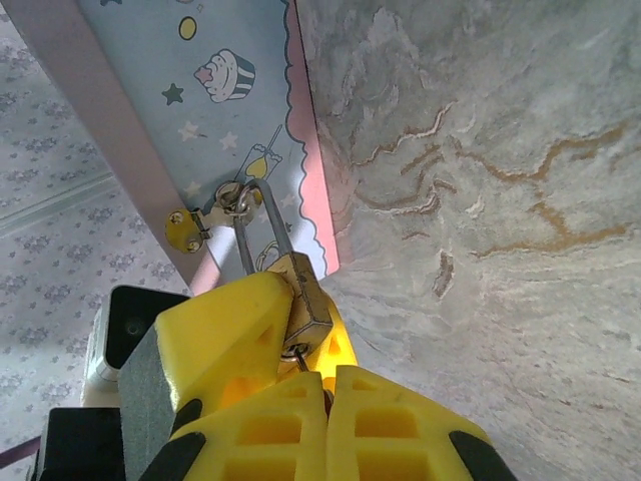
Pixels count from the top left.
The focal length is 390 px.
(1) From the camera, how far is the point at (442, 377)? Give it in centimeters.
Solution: about 16.9 cm
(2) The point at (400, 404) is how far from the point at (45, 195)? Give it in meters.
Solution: about 0.914 m
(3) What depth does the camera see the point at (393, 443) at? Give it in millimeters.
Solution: about 60 mm
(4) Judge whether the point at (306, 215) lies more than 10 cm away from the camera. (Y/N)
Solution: Y
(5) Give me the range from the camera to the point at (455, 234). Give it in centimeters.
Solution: about 10.9 cm
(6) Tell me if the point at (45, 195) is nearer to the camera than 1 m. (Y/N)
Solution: Y
